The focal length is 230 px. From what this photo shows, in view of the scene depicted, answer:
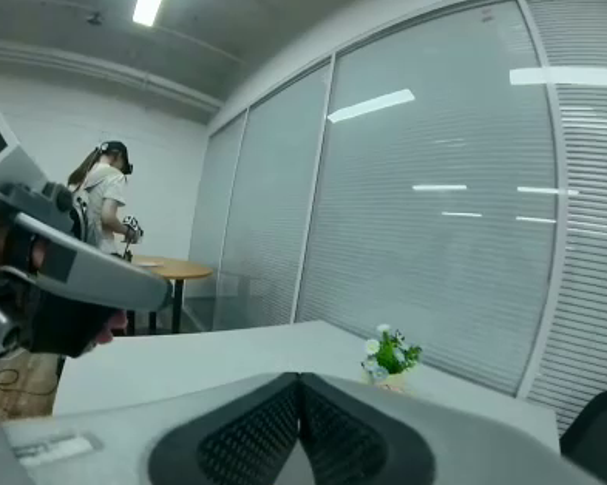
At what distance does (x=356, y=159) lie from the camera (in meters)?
1.15

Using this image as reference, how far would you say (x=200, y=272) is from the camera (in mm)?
1861

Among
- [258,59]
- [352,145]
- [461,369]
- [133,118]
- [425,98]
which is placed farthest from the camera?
[133,118]

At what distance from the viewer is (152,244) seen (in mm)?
2771

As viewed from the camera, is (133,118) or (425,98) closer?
(425,98)

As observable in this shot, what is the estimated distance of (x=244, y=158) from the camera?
2.11 metres

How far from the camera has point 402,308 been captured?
2.871 ft

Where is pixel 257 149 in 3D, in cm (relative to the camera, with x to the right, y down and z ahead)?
(-40.1, -81.7, 194.7)

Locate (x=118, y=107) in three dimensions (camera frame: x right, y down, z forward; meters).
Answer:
(-2.353, -1.770, 2.308)

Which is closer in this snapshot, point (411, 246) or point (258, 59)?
point (411, 246)

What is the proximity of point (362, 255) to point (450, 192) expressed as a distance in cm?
46.1

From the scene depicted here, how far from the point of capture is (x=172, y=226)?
9.584 ft

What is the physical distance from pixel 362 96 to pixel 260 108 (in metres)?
1.23

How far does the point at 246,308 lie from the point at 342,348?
3.628ft

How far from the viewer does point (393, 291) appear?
91.6 centimetres

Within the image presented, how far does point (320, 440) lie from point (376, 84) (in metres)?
1.44

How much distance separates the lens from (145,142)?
2.61m

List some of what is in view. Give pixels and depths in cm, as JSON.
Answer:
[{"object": "plant", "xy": [391, 354], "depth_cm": 49.5}]
